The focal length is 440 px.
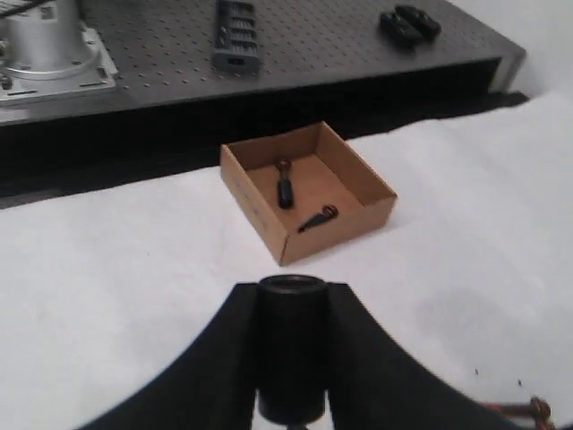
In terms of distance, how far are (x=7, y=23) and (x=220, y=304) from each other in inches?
14.58

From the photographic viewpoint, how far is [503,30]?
0.864m

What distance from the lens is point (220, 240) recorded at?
471mm

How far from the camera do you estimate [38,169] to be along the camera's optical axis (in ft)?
1.674

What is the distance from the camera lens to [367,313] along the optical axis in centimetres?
9.7

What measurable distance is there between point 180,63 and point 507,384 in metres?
0.532

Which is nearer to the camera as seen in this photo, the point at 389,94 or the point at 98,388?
the point at 98,388

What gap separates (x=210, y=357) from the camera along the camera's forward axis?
3.15 inches

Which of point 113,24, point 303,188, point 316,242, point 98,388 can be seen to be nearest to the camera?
point 98,388

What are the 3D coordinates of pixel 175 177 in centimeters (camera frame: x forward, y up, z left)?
(52.6, 2.1, 13.3)

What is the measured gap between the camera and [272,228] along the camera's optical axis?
0.449m

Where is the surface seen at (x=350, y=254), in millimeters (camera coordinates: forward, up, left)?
(486, -65, -70)

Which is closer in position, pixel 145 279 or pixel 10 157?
pixel 145 279

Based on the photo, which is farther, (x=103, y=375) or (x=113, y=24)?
(x=113, y=24)

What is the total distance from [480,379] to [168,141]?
0.439 metres

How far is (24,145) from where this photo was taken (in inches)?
19.14

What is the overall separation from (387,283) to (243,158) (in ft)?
0.723

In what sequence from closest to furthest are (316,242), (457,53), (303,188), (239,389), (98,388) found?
(239,389) < (98,388) < (316,242) < (303,188) < (457,53)

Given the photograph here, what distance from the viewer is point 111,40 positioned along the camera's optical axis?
61.3 centimetres

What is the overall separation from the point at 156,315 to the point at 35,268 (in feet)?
0.406

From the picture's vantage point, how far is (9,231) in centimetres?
43.9

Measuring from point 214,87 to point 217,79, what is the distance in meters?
0.021

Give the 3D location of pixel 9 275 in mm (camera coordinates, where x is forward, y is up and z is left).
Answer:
(405, -72, 252)
